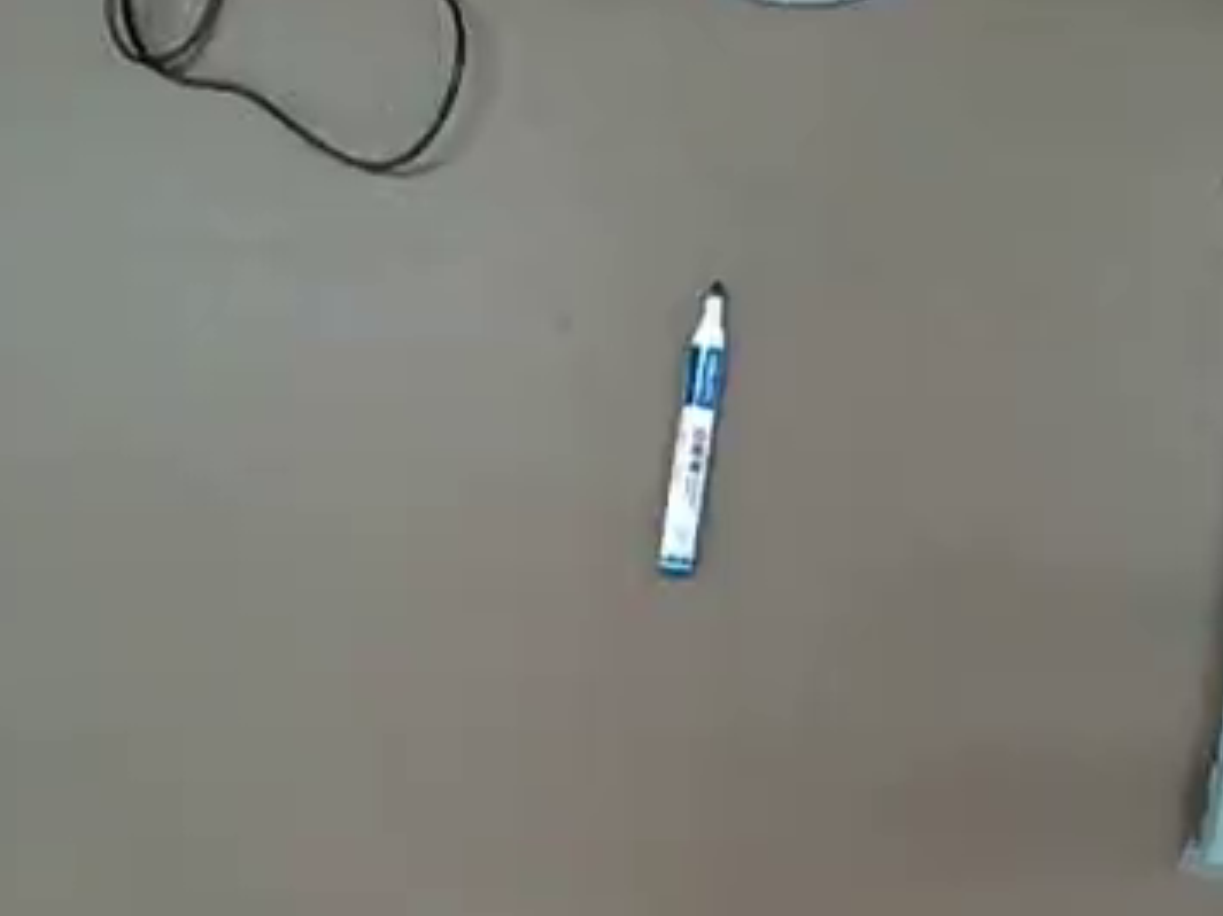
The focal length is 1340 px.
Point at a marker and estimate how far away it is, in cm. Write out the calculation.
Location: (707, 349)
Edge pixels: (675, 577), (716, 284)
Apparent size = √((716 − 675)² + (577 − 284)²) = 296 px
Actual size ≈ 13.7 cm
Distance = focal length × actual size ÷ apparent size = 1340 × 13.7 ÷ 296 = 62.0 cm
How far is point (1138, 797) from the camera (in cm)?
65.6
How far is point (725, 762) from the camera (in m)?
0.656
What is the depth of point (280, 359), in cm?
62.6
